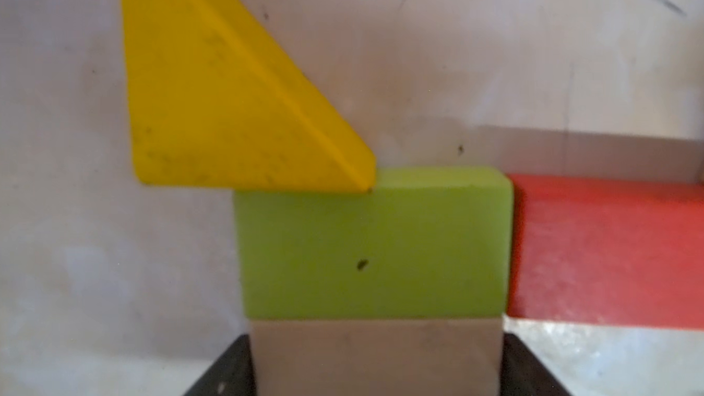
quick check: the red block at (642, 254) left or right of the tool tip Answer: right
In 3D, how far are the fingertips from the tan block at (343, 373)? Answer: around 1.4 cm
